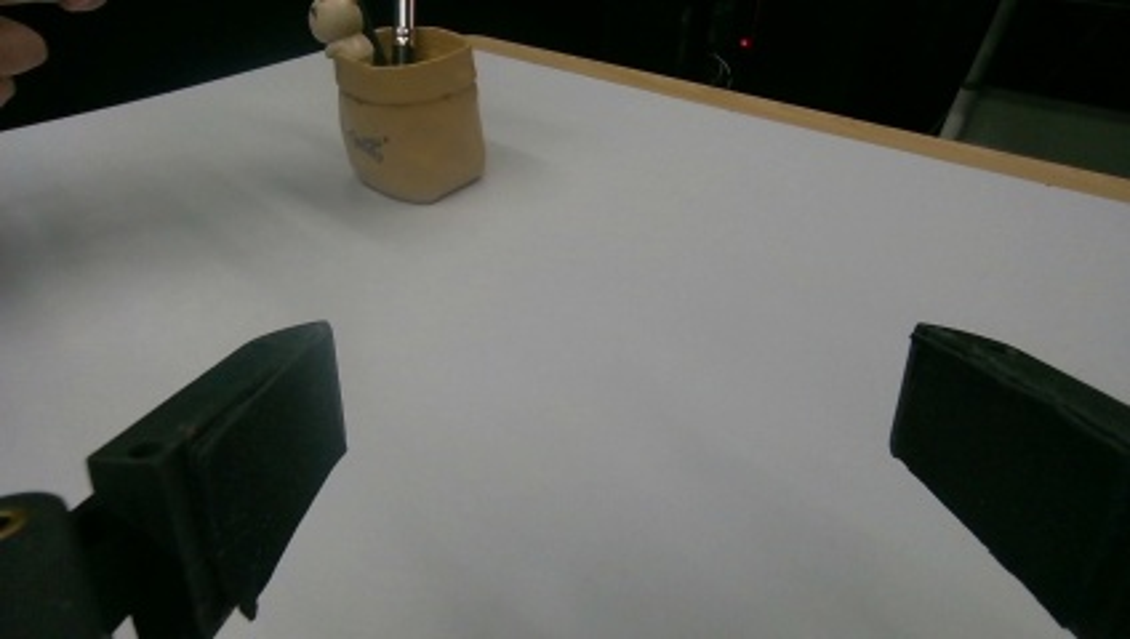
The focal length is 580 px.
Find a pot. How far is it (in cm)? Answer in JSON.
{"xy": [406, 113], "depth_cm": 29.8}
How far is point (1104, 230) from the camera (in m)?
0.297
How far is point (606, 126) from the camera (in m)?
0.412
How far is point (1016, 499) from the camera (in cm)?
6.9
